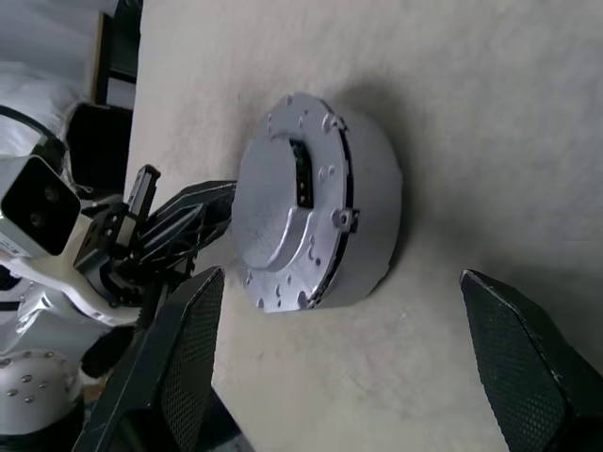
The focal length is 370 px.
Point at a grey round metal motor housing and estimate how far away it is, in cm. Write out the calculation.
Position in the image: (317, 207)
Opposite edges: (313, 307), (320, 100)
Size in the image = √((320 − 313)² + (307 − 100)²) = 207 px
Physical size ≈ 6.8 cm
Depth = focal length × physical size / size in the image = 370 × 6.8 / 207 = 12.2 cm
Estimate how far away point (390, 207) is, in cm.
11.9
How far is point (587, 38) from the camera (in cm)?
8.8
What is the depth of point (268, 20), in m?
0.23
